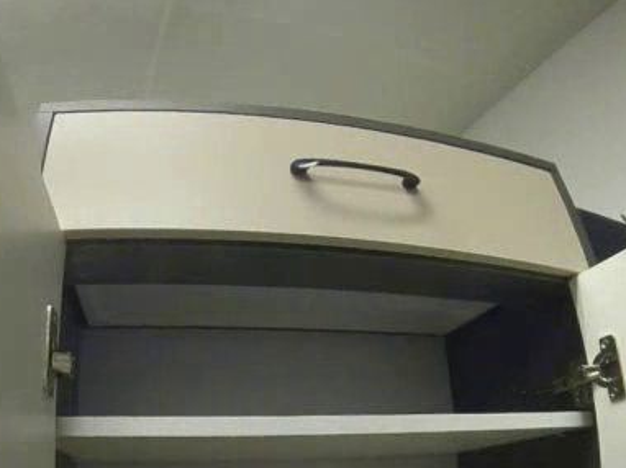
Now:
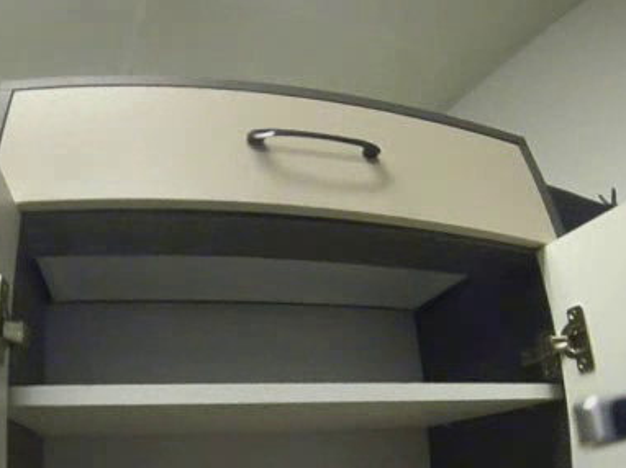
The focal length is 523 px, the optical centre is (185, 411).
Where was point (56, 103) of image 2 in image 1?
[98, 128]
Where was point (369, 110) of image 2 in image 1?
[406, 138]
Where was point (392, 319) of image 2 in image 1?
[423, 346]
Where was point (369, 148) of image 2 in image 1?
[409, 177]
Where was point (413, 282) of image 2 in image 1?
[446, 310]
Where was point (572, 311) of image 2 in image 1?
[604, 340]
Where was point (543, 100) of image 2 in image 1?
[563, 118]
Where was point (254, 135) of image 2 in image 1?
[297, 164]
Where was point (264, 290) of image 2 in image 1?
[299, 316]
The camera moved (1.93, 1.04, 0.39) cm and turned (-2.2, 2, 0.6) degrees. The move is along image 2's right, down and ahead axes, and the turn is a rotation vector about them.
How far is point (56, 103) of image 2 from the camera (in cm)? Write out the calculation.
In image 1: (98, 128)
Lens distortion: too large to triangulate
Depth by eye ≈ 36.3 cm
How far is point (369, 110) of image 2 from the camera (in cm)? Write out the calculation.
In image 1: (406, 138)
Lens distortion: too large to triangulate
Depth by eye ≈ 39.1 cm
